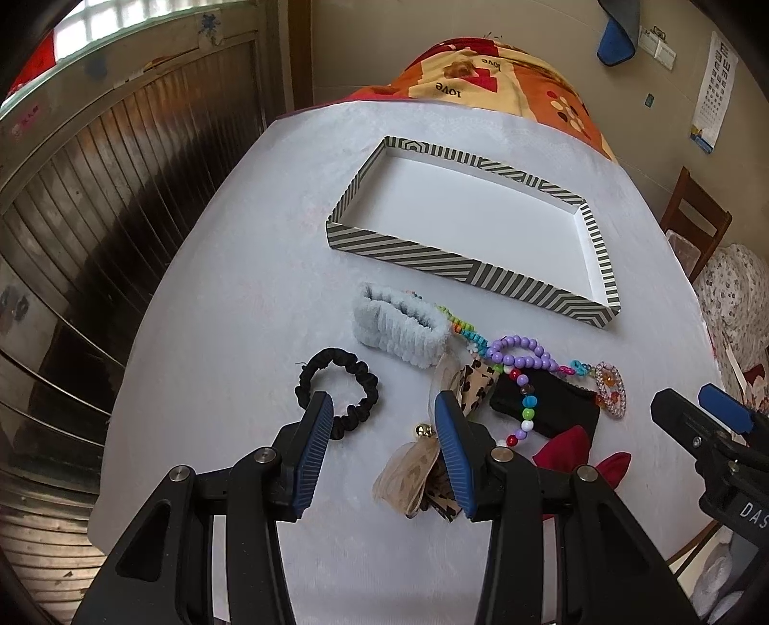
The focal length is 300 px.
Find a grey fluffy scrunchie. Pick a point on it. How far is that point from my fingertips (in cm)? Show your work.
Where the fingertips would meet: at (384, 399), depth ≈ 13.1 cm
Grey fluffy scrunchie: at (396, 322), depth ≈ 21.4 cm
Ahead = object depth − fingertip depth = 21.4 − 13.1 = 8.3 cm
Right of the fingertips ≈ 0.9 cm
Down from the fingertips ≈ -3.5 cm
Distance = √(ahead² + right² + down²) = √(8.3² + 0.9² + (-3.5)²) = 9.1 cm
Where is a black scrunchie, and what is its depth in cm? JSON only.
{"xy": [359, 413], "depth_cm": 20.9}
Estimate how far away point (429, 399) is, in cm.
22.4
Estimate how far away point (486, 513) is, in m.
0.062
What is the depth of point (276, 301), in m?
0.264
